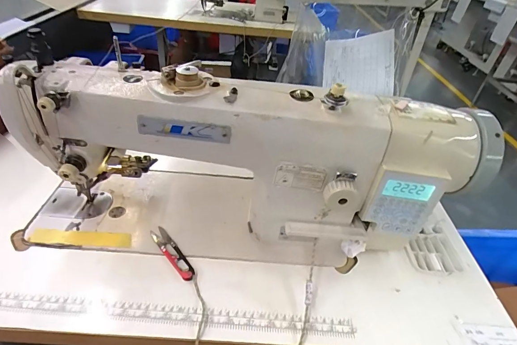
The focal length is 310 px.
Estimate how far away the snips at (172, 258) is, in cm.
44.6
